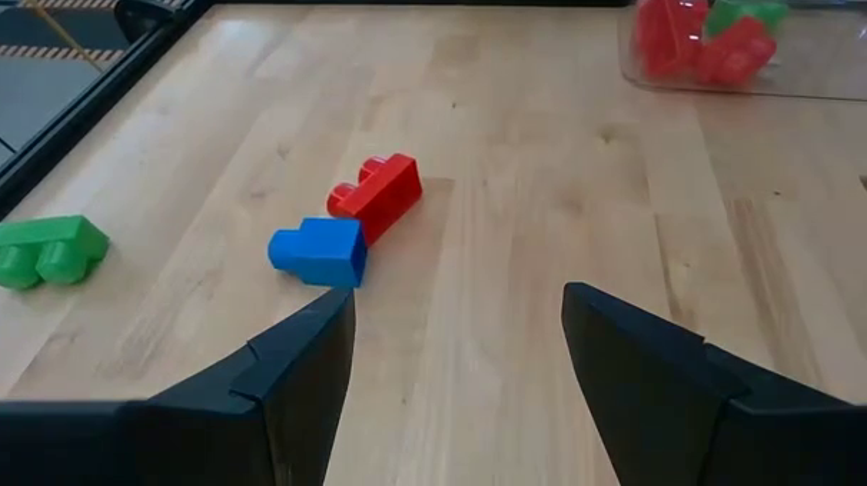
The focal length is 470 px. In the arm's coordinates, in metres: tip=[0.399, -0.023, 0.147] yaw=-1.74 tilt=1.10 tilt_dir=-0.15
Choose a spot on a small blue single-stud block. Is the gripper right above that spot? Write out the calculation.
Small blue single-stud block: pixel (316, 250)
Going straight down, the gripper lands: below the picture
Offset right in the picture ≈ -0.075 m
Offset up in the picture ≈ 0.123 m
Picture right, in the arm's axes = (cos(yaw), sin(yaw)) = (cos(-1.74), sin(-1.74)) = (-0.168, -0.986)
Picture up, in the arm's axes = (-sin(yaw), cos(yaw)) = (0.986, -0.168)
Move = offset right × picture right + offset up × picture up = -0.075 × (-0.168, -0.986) + 0.123 × (0.986, -0.168) = (0.134, 0.053) m
Target = tip + move = (0.399, -0.023) + (0.134, 0.053) = (0.533, 0.030) m
Length of the move = √(0.134² + 0.053²) = 0.144 m
Lined up (within 0.02 m)? 0.144 ≥ 0.02, so no
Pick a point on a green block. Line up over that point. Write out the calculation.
Green block: pixel (727, 12)
Going straight down, the gripper lands: below the picture
Offset right in the picture ≈ 0.226 m
Offset up in the picture ≈ 0.300 m
Picture right, in the arm's axes = (cos(yaw), sin(yaw)) = (cos(-1.74), sin(-1.74)) = (-0.168, -0.986)
Picture up, in the arm's axes = (-sin(yaw), cos(yaw)) = (0.986, -0.168)
Move = offset right × picture right + offset up × picture up = 0.226 × (-0.168, -0.986) + 0.300 × (0.986, -0.168) = (0.258, -0.273) m
Target = tip + move = (0.399, -0.023) + (0.258, -0.273) = (0.657, -0.296) m
Length of the move = √(0.258² + (-0.273)²) = 0.376 m
Lined up before moving (within 0.02 m)? 0.376 ≥ 0.02, so no
